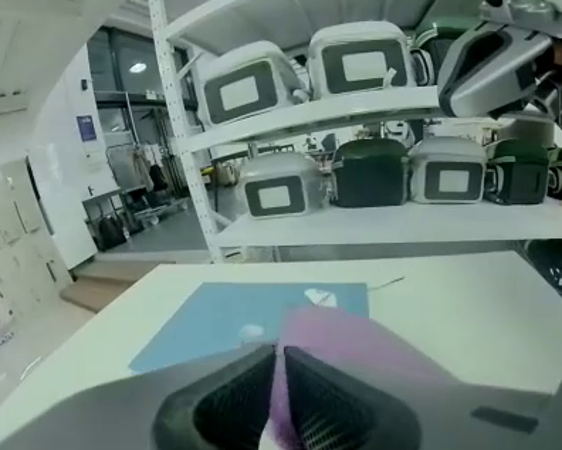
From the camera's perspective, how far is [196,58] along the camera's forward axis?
74.1 cm

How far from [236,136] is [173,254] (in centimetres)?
159.5

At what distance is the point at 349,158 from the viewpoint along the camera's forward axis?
0.756m

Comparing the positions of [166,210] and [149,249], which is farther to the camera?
[166,210]

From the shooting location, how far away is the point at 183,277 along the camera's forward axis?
12.58 inches

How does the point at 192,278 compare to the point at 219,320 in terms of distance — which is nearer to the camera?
the point at 219,320

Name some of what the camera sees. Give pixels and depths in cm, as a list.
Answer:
- shelf [422, 223]: 62.9 cm

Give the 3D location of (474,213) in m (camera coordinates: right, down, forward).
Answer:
(0.685, -0.055, 0.611)

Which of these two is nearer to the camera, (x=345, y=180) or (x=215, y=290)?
(x=215, y=290)

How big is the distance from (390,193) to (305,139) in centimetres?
441.0

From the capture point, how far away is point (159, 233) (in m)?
2.618

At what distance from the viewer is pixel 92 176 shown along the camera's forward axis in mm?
2776

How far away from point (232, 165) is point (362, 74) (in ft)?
16.463

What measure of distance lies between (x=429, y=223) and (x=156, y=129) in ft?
18.152

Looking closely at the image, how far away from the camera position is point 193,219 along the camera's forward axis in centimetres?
289.1

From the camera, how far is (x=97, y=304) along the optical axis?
1538mm

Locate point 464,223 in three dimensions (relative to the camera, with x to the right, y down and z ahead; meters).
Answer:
(0.598, -0.017, 0.576)

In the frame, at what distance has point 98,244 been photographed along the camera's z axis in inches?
95.75
